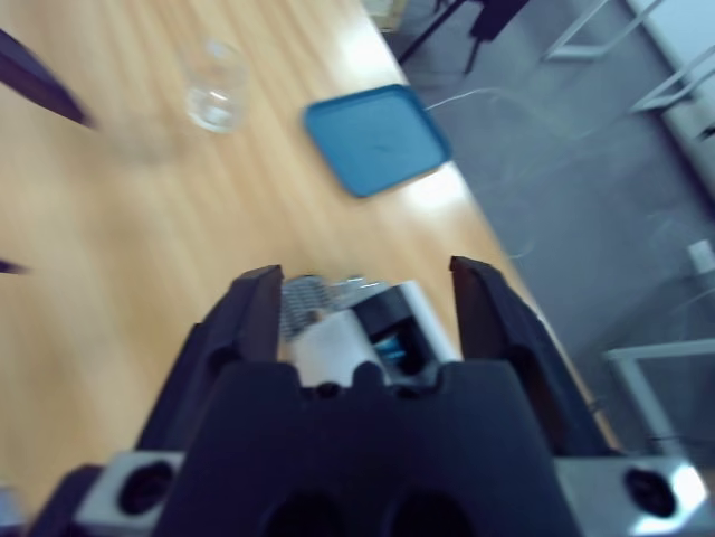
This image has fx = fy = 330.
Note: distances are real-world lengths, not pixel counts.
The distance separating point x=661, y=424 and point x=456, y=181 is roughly 73.6 in.
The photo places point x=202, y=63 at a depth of 18.8 in.
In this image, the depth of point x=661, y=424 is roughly 63.3 in.
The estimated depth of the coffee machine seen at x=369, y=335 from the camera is 8.7 in.
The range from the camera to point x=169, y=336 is 14.6 in.
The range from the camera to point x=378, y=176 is 21.0 in.
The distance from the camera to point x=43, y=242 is 13.8 in.
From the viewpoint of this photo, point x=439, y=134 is 23.6 in away.
